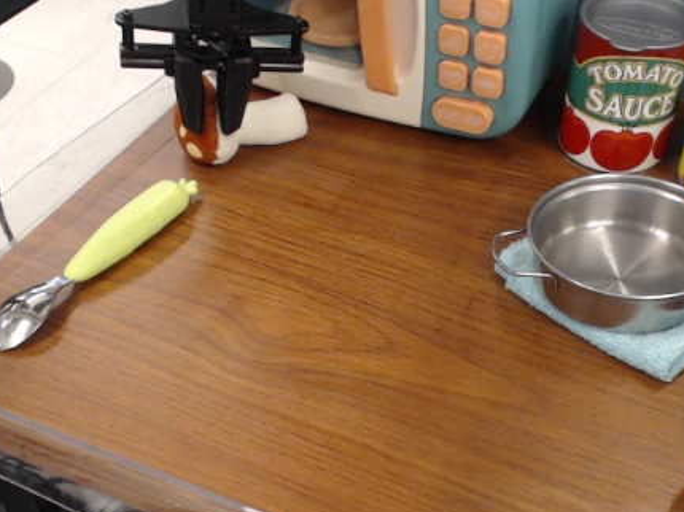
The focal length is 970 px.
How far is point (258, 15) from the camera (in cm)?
53.7
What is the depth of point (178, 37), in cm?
52.8
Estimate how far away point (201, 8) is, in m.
0.51
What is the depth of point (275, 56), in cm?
54.6
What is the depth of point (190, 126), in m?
0.56
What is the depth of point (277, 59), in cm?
54.6
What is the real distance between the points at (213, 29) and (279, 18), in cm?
4.2
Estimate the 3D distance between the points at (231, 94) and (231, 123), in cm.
2.1
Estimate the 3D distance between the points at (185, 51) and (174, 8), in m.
0.02
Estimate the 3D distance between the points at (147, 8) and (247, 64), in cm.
6.0
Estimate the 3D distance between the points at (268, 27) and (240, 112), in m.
0.05
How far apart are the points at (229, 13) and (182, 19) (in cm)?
2.9
